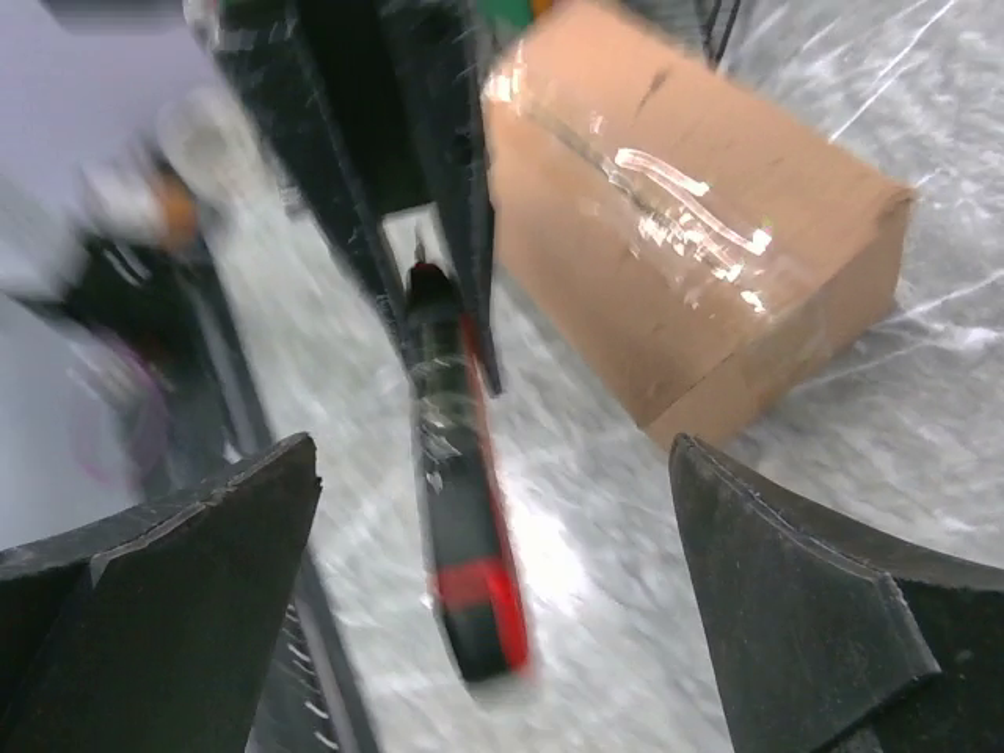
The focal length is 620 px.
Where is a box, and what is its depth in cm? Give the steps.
Position in the image: (706, 247)
Edges: (543, 311), (780, 110)
Span in the image = sqrt((780 - 543)**2 + (311 - 110)**2) = 311 px
Actual span ~ 16.0 cm
Depth = focal length * actual span / span in the image = 620 * 16.0 / 311 = 31.9 cm
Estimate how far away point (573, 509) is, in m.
0.40
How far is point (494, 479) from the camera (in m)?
0.15
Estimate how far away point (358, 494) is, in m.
0.47
